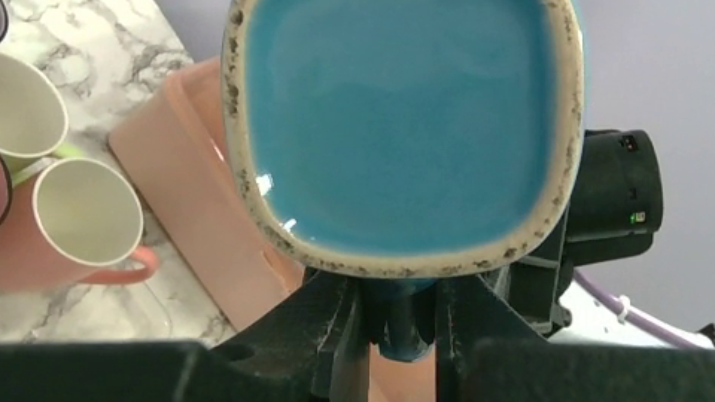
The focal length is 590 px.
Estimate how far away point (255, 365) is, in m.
0.066
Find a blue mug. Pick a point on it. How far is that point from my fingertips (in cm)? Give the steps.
Where the fingertips would meet: pixel (406, 240), depth: about 14.9 cm
Blue mug: pixel (405, 66), depth: about 8.6 cm
Forward = object depth - fingertip depth = 8.6 - 14.9 = -6.3 cm
Right of the fingertips: about 0.3 cm
Down from the fingertips: about -3.4 cm
Total distance = sqrt(forward^2 + right^2 + down^2) = sqrt((-6.3)^2 + 0.3^2 + (-3.4)^2) = 7.2 cm
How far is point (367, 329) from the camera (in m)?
0.110
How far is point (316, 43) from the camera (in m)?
0.085
